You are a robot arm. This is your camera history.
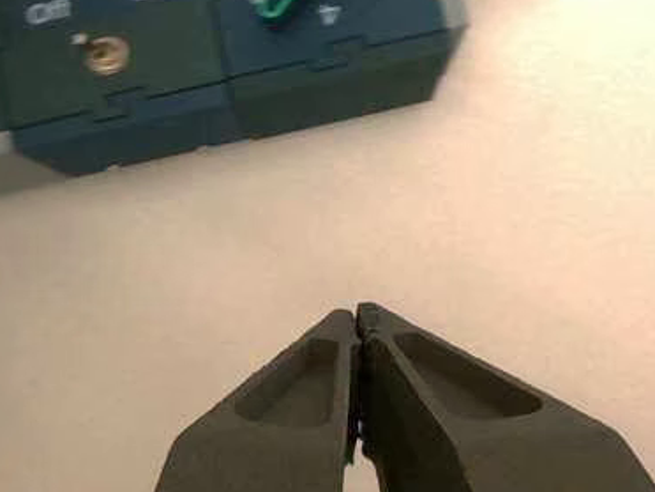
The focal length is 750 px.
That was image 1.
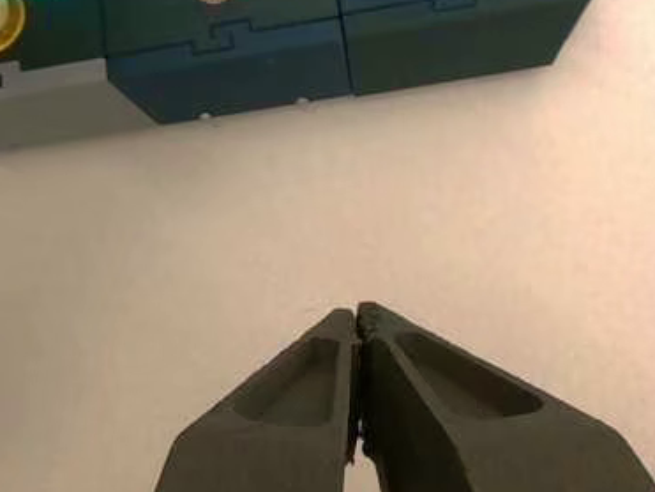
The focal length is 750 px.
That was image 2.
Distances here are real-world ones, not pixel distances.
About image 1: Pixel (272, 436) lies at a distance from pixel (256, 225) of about 32.6cm.
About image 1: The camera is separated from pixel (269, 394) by 9.7cm.
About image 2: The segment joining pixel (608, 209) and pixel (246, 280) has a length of 18.1cm.
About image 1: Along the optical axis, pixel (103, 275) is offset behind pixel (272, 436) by 32.3cm.
